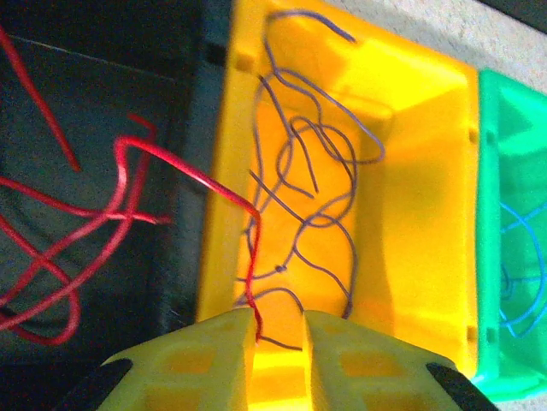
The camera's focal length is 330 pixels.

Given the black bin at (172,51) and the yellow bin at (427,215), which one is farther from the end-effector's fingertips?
black bin
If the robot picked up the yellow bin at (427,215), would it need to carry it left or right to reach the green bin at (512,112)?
right
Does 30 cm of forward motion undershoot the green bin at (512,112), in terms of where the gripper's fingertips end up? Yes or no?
No
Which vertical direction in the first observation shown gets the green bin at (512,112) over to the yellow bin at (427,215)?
down
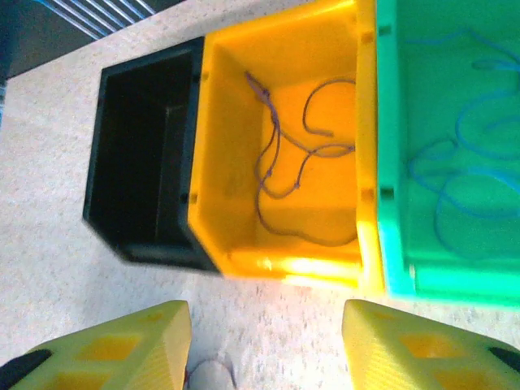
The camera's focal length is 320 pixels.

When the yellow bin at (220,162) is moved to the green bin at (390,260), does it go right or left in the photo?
right
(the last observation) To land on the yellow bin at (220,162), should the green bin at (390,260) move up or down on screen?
up
